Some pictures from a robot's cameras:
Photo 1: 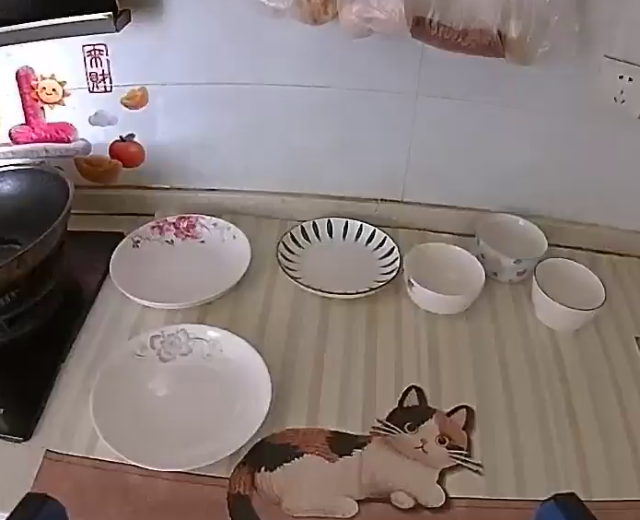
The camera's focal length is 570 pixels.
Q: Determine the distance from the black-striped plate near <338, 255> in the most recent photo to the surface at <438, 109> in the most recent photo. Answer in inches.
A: The surface at <438, 109> in the most recent photo lies at a distance from the black-striped plate near <338, 255> in the most recent photo of about 10.6 inches.
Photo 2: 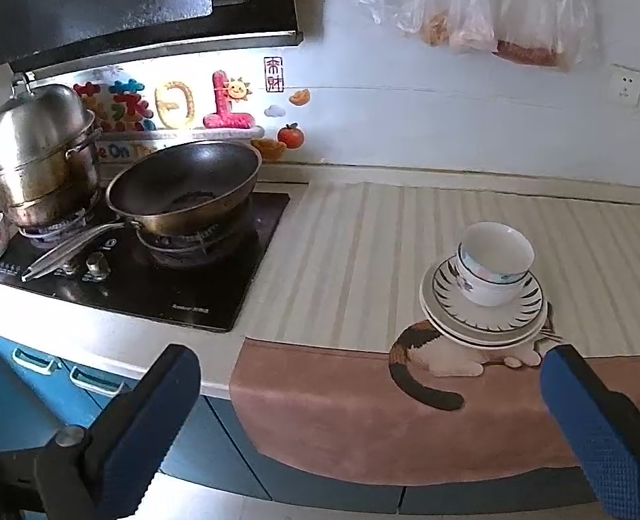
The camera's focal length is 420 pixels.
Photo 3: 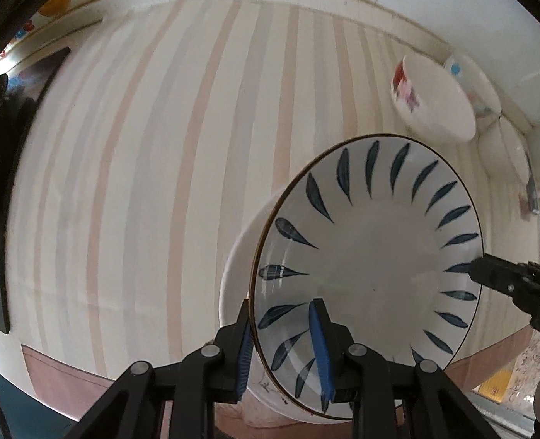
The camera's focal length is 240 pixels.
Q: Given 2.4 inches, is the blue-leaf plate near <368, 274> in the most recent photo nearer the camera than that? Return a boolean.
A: False
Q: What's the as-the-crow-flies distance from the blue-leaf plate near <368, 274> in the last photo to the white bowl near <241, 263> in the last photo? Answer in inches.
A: Taking depth into account, the blue-leaf plate near <368, 274> in the last photo and the white bowl near <241, 263> in the last photo are 3.5 inches apart.
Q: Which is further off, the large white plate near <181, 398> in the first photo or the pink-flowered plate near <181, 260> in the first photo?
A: Comparing the pink-flowered plate near <181, 260> in the first photo and the large white plate near <181, 398> in the first photo, the more distant object is the pink-flowered plate.
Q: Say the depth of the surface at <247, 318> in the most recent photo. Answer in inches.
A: Relative to the camera, the surface at <247, 318> in the most recent photo sits at a depth of 3.8 inches.
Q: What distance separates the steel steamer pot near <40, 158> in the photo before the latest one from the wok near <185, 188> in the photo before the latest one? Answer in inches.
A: The estimated distance from the wok near <185, 188> in the photo before the latest one to the steel steamer pot near <40, 158> in the photo before the latest one is 12.9 inches.
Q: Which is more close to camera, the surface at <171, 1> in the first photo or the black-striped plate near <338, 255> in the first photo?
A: Comparing how far the surface at <171, 1> in the first photo and the black-striped plate near <338, 255> in the first photo are from the camera, the nearer is the surface at <171, 1> in the first photo.
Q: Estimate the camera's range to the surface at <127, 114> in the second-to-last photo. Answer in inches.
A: The camera's distance to the surface at <127, 114> in the second-to-last photo comes out to 37.4 inches.
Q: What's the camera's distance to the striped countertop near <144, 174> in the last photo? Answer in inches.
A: The photo places the striped countertop near <144, 174> in the last photo at a depth of 6.9 inches.
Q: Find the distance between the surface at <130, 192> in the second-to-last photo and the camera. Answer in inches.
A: The camera sees the surface at <130, 192> in the second-to-last photo at a depth of 29.7 inches.
